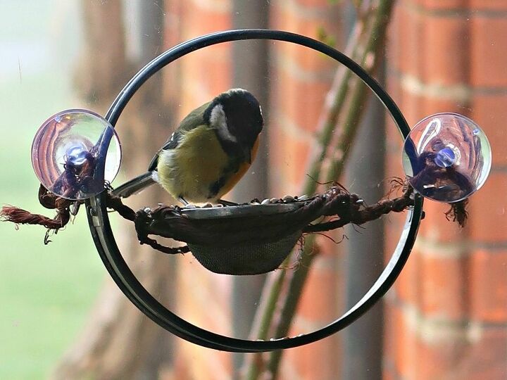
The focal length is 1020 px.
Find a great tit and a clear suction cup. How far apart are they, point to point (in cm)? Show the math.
Great tit: at (205, 150), depth ≈ 66.5 cm
Clear suction cup: at (76, 153), depth ≈ 55.5 cm
Offset across the image ≈ 6.5 cm
Depth offset = 66.5 − 55.5 = 11.0 cm
Total distance = √(offset across the image² + depth offset²) = √(6.5² + 11.0²) = 12.8 cm
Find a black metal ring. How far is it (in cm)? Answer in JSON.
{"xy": [174, 319], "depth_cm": 58.4}
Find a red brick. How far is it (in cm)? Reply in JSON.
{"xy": [408, 42], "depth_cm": 84.5}
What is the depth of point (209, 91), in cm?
82.4
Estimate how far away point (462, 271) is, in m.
0.84
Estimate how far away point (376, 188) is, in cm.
85.7
